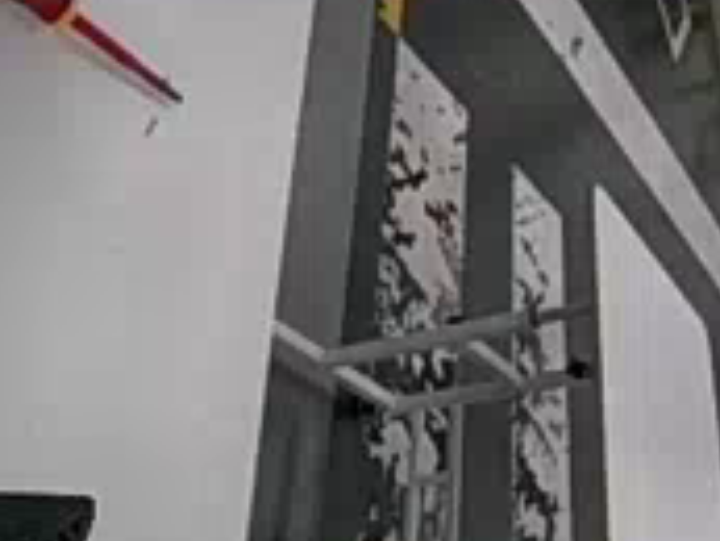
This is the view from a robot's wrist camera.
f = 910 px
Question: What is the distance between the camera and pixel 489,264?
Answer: Around 2741 millimeters.

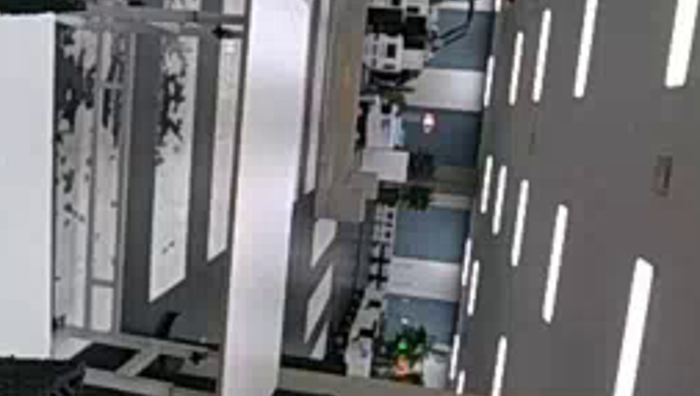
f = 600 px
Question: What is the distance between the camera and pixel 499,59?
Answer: Around 10669 millimeters.

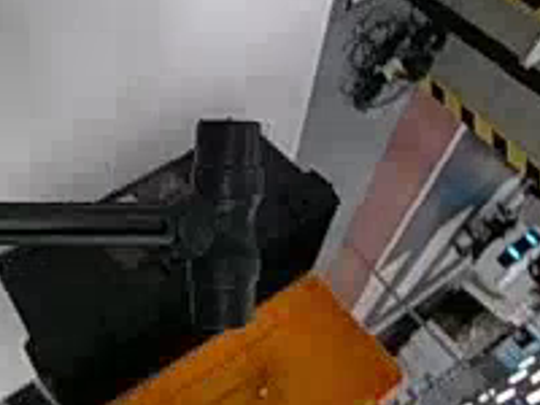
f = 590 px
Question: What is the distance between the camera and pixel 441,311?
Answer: Around 9784 millimeters.

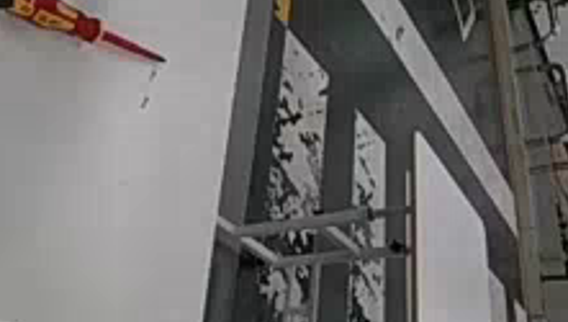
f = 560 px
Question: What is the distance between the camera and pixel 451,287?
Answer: Around 1373 millimeters.

